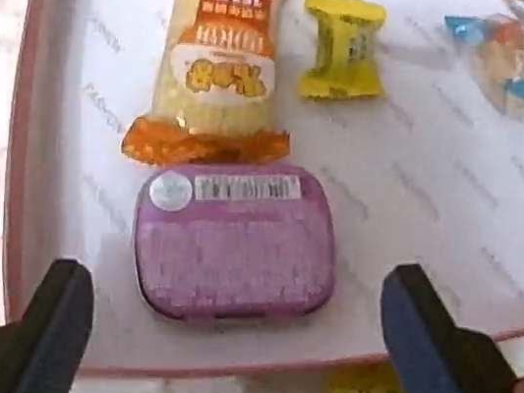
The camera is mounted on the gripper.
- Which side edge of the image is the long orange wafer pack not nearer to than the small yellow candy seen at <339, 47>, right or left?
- right
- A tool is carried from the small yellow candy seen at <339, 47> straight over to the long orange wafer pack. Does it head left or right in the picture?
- left
